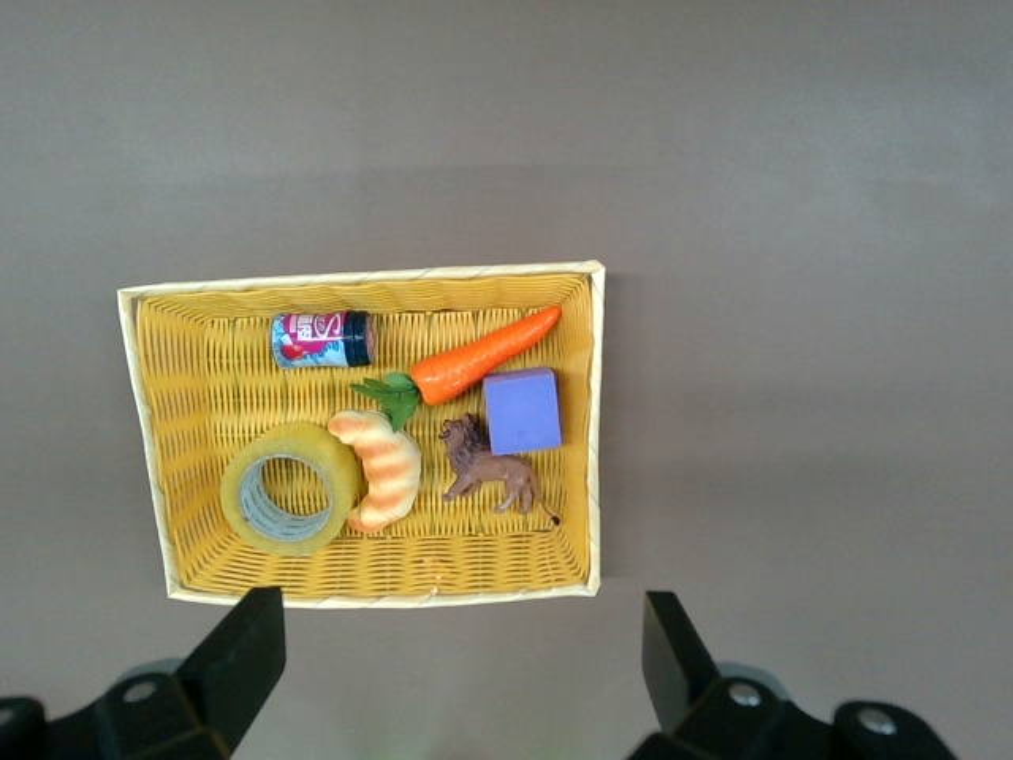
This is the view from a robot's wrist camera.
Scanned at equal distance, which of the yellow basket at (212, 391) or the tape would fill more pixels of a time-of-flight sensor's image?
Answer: the yellow basket
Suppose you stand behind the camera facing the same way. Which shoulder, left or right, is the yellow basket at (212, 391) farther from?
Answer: right
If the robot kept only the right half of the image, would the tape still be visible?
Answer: no
